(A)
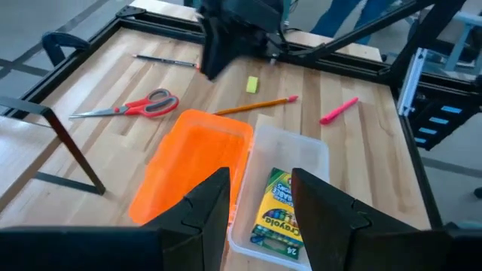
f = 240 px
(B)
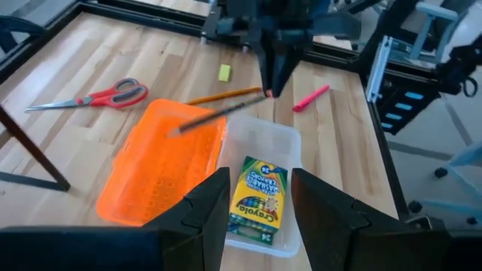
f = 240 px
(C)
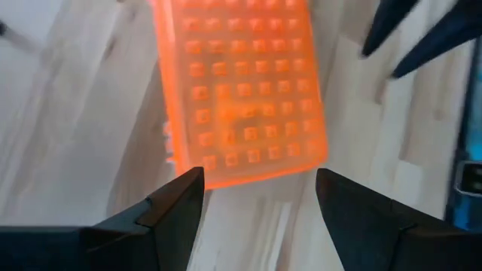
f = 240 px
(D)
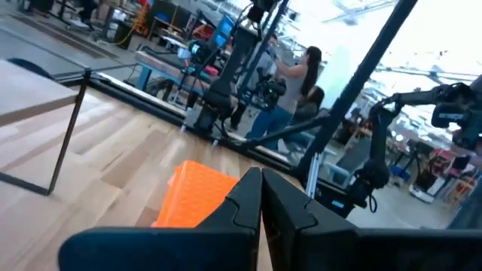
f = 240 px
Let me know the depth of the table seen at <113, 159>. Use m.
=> 0.450
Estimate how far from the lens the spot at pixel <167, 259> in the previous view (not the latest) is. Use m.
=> 0.066
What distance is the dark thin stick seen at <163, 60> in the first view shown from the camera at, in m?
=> 0.584
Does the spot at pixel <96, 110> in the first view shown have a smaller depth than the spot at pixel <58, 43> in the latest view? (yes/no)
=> Yes
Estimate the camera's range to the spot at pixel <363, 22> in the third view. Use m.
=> 0.308
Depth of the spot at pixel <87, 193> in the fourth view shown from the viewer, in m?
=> 0.350
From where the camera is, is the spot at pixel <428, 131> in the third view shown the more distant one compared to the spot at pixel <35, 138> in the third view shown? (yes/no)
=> Yes
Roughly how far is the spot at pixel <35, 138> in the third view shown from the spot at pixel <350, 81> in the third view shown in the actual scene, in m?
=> 0.325
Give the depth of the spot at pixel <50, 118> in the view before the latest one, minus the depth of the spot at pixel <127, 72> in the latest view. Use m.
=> -3.162
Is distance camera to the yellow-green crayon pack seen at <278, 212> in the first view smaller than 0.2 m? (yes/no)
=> No
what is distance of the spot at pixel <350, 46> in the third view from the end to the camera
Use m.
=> 0.719
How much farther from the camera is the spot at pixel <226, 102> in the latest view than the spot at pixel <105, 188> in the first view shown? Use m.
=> 0.366
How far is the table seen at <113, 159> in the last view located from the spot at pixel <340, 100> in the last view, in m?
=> 0.639
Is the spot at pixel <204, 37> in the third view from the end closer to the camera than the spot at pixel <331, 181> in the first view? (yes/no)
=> No
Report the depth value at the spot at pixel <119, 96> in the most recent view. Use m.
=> 0.722
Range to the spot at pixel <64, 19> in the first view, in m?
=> 2.203
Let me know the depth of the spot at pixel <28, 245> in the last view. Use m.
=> 0.252
